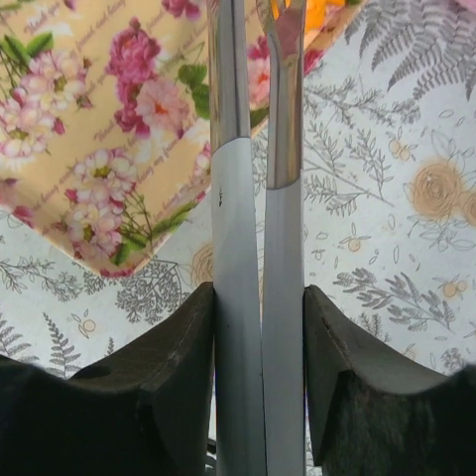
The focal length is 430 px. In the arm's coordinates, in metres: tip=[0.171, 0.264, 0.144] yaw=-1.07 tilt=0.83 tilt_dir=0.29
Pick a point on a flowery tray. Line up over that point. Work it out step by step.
Flowery tray: pixel (47, 91)
Going straight down, the gripper lands at: (260, 295)
Error right in the image: about -0.100 m
Error up in the image: about 0.101 m
Image right, in the arm's axes = (cos(yaw), sin(yaw)) = (cos(-1.07), sin(-1.07)) = (0.480, -0.877)
Image up, in the arm's axes = (-sin(yaw), cos(yaw)) = (0.877, 0.480)
Move = error right * image right + error up * image up = -0.100 * (0.480, -0.877) + 0.101 * (0.877, 0.480) = (0.041, 0.136) m
New position = tip + move = (0.171, 0.264) + (0.041, 0.136) = (0.212, 0.400) m
Length of the move = sqrt(0.041^2 + 0.136^2) = 0.142 m
Already lined up (within 0.02 m)? 0.142 >= 0.02, so no
